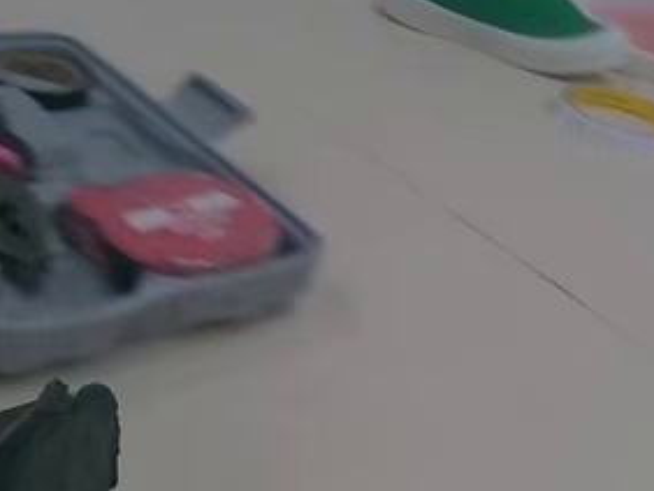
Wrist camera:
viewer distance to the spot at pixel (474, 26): 62.2 cm
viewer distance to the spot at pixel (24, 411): 8.4 cm
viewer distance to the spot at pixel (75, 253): 29.0 cm
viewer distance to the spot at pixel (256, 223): 30.1 cm
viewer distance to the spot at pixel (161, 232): 28.5 cm
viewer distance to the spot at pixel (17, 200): 29.2 cm
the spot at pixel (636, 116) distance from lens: 54.5 cm
